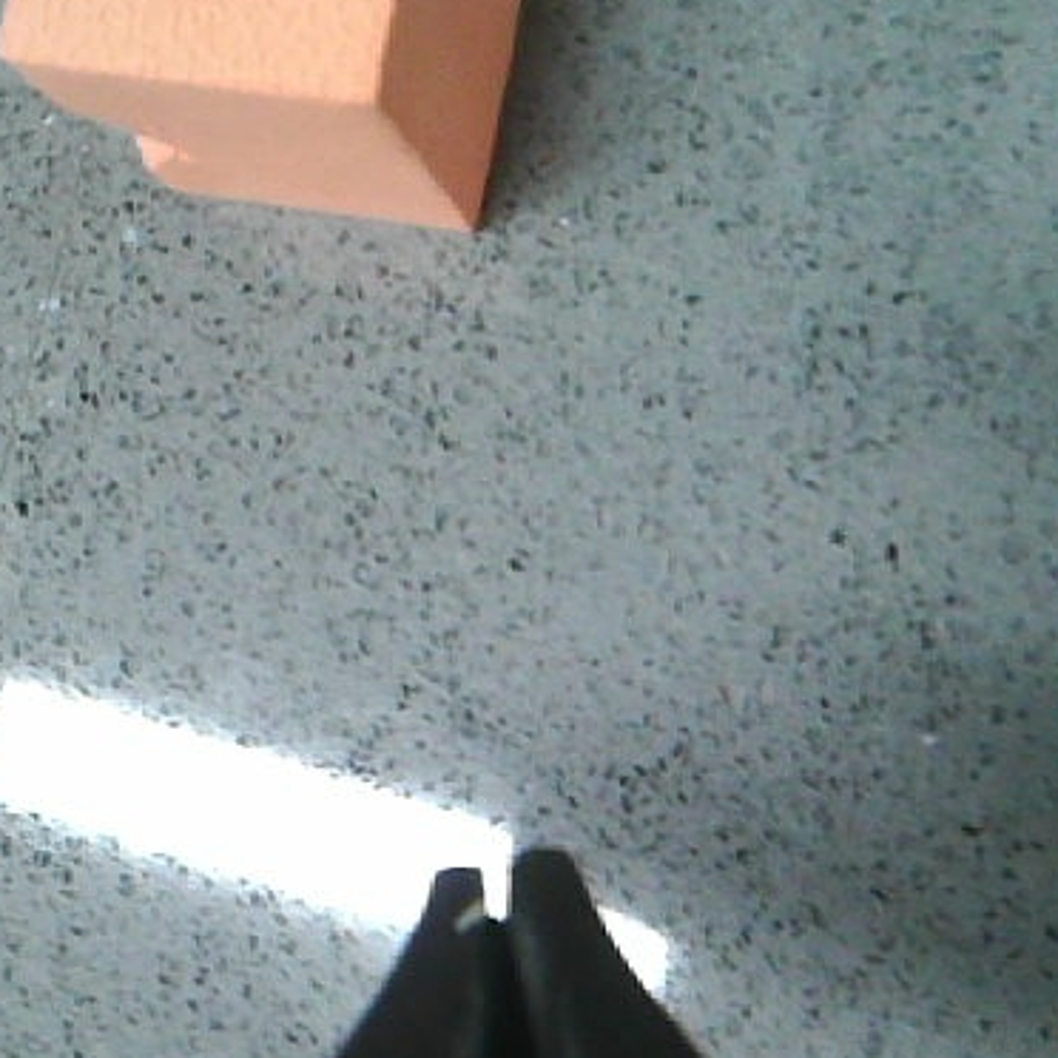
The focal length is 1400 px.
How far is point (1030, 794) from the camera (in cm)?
23.0
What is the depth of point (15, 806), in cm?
26.6
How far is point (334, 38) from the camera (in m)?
0.194
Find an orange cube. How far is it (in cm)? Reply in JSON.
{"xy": [288, 69], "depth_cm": 19.5}
